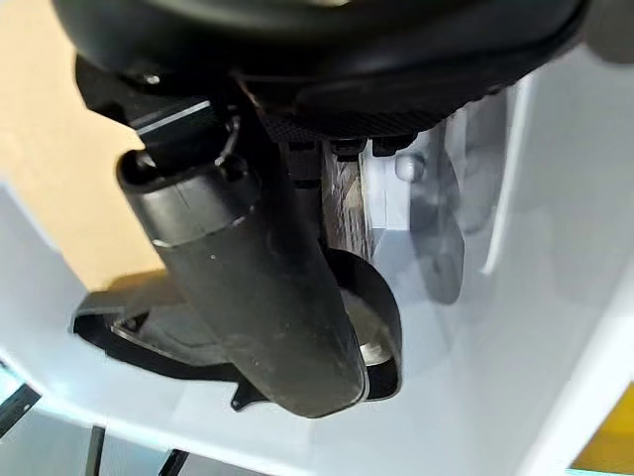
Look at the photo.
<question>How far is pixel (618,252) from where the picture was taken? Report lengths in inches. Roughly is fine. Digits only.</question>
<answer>3</answer>
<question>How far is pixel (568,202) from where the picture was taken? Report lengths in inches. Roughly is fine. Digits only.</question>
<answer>3</answer>
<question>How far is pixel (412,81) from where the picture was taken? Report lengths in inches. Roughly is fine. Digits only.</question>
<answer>2</answer>
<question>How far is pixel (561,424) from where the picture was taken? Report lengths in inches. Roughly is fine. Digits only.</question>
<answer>5</answer>
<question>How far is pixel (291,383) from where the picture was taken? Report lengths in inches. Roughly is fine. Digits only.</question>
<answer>3</answer>
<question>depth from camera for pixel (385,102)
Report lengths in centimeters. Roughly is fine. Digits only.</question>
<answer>6</answer>
